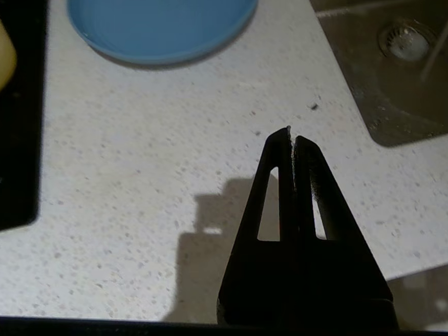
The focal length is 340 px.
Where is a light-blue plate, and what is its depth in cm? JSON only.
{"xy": [154, 15], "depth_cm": 36.4}
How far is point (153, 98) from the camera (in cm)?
31.9
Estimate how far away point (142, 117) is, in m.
0.311
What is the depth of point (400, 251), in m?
0.256
